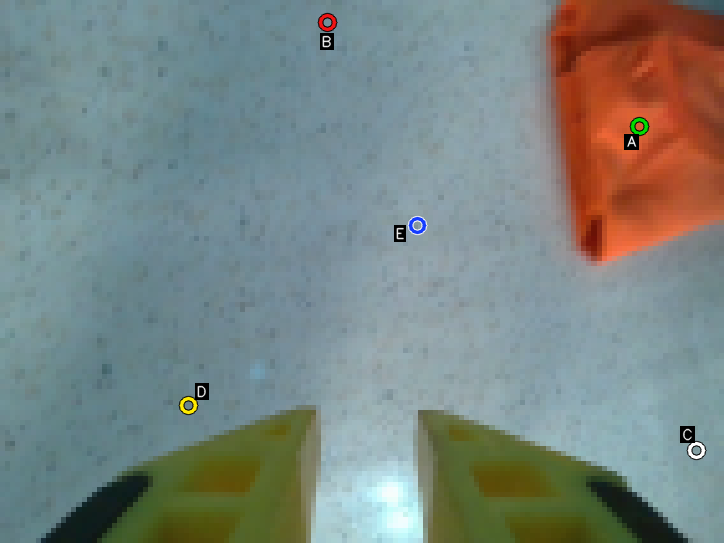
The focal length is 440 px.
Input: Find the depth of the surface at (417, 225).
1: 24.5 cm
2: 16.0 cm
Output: 1
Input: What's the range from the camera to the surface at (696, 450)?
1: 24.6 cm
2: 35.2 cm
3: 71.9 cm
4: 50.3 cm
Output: 2
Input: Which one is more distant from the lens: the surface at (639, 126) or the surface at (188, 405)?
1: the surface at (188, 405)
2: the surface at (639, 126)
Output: 2
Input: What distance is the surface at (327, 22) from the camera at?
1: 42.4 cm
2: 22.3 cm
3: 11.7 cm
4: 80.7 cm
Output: 2
